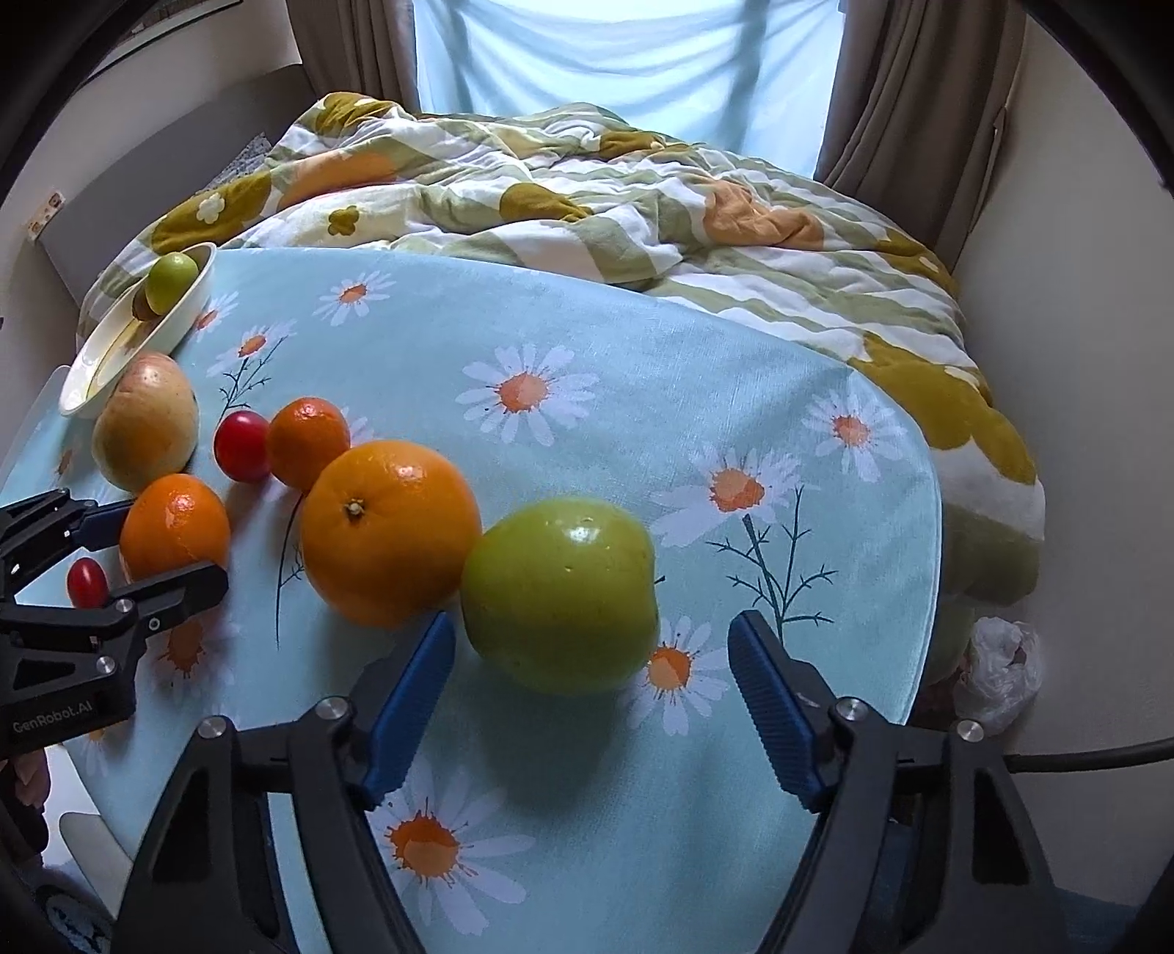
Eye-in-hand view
From the image, the width of the green apple is estimated at 2.0 in.
